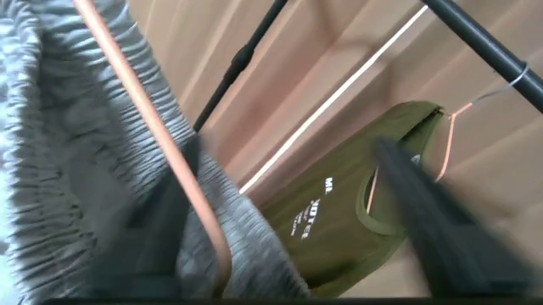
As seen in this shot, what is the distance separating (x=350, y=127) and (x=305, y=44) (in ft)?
0.681

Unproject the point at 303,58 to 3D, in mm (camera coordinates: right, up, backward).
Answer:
(73, 212, -612)

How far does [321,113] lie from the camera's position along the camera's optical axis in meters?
0.624

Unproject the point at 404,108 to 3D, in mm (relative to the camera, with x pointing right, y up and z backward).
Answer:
(224, 76, -459)

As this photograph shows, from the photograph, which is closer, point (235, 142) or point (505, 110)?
point (505, 110)

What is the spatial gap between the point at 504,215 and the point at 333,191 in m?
0.332

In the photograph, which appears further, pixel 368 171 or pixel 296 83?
pixel 296 83

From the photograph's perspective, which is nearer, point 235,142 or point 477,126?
point 477,126

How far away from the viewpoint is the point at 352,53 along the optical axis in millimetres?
554

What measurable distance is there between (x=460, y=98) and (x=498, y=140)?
0.093 metres

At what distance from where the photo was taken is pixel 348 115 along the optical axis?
23.46 inches

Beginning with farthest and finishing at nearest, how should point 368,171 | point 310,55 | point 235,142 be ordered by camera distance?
point 235,142, point 310,55, point 368,171

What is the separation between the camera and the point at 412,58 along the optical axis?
49.9 centimetres

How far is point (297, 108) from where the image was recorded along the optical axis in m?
0.665

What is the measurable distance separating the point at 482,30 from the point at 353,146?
273 millimetres

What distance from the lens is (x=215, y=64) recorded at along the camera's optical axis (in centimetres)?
81.8

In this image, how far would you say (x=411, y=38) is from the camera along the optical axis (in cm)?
49.0

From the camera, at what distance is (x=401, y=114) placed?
450mm

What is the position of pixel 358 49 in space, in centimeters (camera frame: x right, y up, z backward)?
(17.5, 20.7, -54.6)

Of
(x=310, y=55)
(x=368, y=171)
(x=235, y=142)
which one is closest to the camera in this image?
(x=368, y=171)

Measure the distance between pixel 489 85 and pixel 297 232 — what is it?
0.404 meters

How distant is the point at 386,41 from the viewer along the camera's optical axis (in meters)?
0.516

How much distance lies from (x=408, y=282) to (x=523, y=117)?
43.8cm
